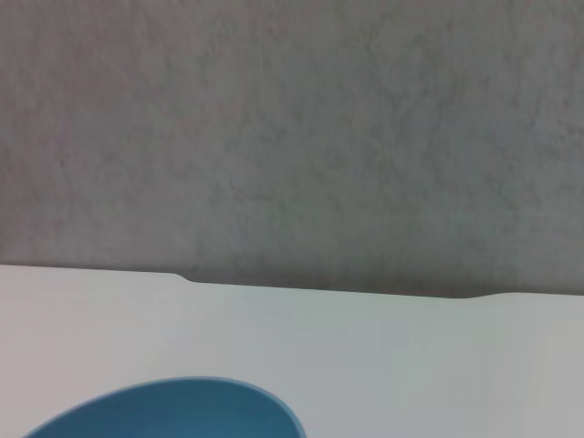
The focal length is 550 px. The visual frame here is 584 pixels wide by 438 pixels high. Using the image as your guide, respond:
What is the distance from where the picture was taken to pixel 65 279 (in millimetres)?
756

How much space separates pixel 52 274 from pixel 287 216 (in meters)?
0.377

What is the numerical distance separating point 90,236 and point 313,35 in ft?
1.375

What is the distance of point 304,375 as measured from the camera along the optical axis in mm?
438

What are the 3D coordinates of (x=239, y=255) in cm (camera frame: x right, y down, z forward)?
(-7.2, 4.3, 67.5)

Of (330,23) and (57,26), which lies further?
(57,26)

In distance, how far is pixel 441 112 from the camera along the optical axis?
1.738 feet

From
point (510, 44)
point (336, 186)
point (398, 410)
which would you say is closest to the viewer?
point (398, 410)

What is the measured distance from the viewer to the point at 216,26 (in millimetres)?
586

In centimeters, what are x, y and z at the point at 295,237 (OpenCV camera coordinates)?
(-0.4, 2.0, 63.6)

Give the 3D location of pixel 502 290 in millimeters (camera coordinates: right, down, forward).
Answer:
(207, 71, 565)

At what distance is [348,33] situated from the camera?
1.762 ft

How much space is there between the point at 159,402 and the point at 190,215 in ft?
1.300

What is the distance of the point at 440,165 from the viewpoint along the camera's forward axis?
21.52 inches

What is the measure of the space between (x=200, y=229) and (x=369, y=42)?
304 mm

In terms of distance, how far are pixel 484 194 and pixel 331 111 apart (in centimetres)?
17.3

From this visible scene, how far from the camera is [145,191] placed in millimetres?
698

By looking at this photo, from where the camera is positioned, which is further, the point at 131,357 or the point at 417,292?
the point at 417,292

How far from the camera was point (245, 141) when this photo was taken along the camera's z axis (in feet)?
2.029

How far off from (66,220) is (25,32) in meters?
0.246

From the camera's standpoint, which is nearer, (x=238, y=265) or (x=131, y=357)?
(x=131, y=357)

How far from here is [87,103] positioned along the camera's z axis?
2.245 ft

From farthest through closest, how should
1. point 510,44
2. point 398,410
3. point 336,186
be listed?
point 336,186 → point 510,44 → point 398,410
